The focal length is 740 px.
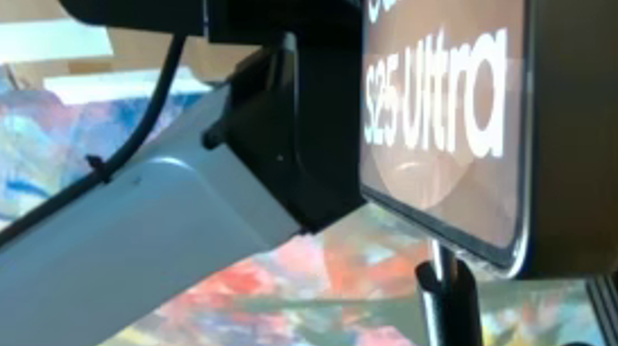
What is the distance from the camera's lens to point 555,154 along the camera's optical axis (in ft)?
0.21

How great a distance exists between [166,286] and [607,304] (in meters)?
0.37

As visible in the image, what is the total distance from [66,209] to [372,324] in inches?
39.28

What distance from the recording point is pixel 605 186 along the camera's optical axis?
65 mm

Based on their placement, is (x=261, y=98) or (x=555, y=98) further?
(x=261, y=98)

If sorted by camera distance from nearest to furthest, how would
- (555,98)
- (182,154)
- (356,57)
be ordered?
(555,98)
(356,57)
(182,154)

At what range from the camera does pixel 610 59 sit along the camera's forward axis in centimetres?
6.5

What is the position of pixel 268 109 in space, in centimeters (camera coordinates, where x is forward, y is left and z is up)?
(26.7, 1.3, 2.2)

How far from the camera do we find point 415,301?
47.47 inches

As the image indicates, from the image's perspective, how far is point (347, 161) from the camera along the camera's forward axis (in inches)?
10.29

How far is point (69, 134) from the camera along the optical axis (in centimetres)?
100.8

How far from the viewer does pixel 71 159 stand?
1.03 meters

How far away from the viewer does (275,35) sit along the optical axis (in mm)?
263

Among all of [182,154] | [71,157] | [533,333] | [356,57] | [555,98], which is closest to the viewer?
[555,98]

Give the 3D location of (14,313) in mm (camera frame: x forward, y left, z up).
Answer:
(316, 114, -56)

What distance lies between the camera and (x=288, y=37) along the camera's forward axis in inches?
10.20

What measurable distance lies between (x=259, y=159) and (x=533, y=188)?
21.1 cm

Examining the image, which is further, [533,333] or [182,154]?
[533,333]

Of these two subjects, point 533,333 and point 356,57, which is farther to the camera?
point 533,333

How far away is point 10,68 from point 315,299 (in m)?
0.56

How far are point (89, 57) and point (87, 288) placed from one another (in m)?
0.66

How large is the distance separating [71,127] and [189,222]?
0.76 m

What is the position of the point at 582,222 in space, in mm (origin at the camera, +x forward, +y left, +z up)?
(65, -26, -5)
